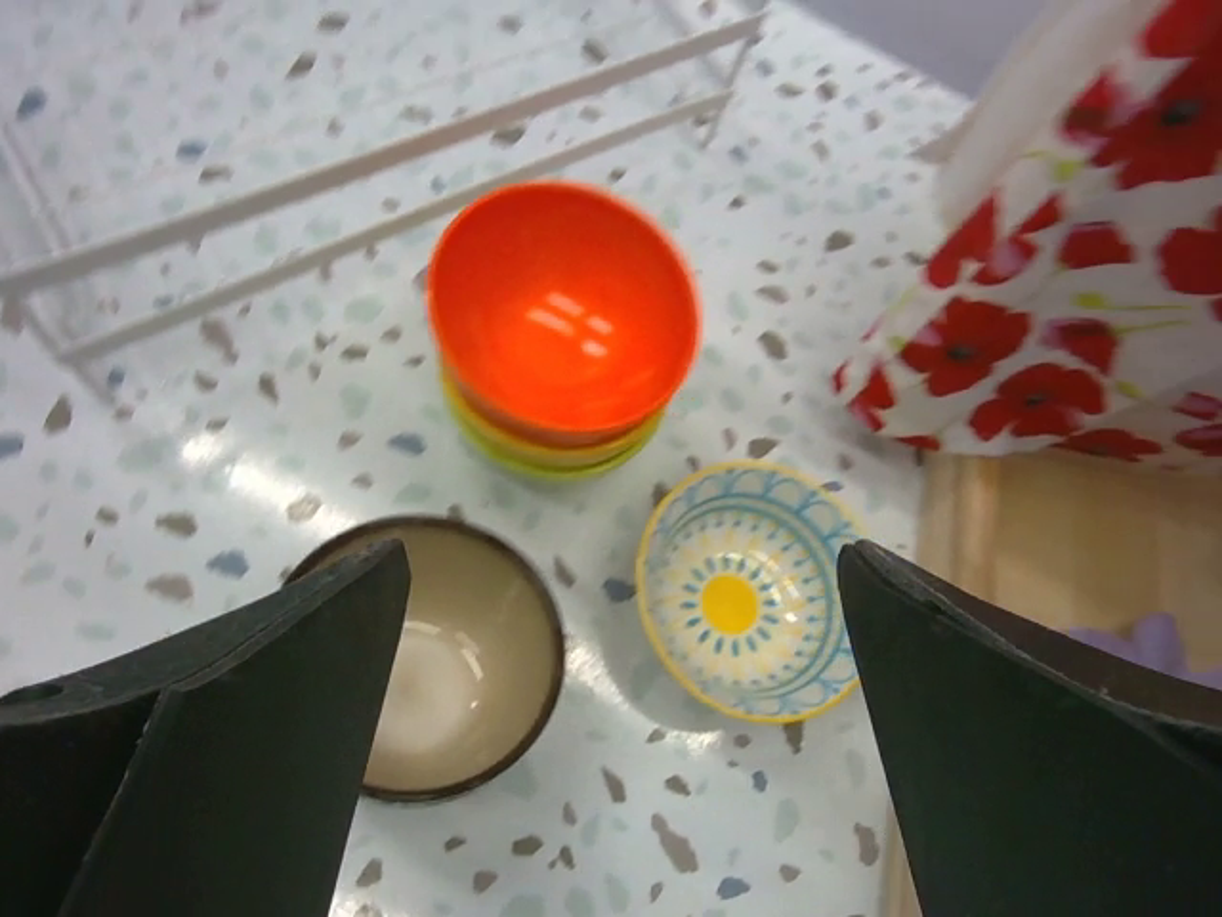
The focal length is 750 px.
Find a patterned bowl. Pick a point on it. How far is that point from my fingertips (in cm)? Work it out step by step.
Where the fingertips would meet: pixel (619, 560), depth ≈ 14.9 cm
Patterned bowl: pixel (739, 545), depth ≈ 40.0 cm
Forward = object depth − fingertip depth = 40.0 − 14.9 = 25.1 cm
Right of the fingertips ≈ 6.2 cm
Down from the fingertips ≈ 2.2 cm
Total distance = √(forward² + right² + down²) = √(25.1² + 6.2² + 2.2²) = 25.9 cm
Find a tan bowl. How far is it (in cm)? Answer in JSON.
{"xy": [478, 673], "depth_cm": 34.0}
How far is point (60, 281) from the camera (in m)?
0.291
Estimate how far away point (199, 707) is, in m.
0.079
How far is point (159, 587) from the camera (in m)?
0.348
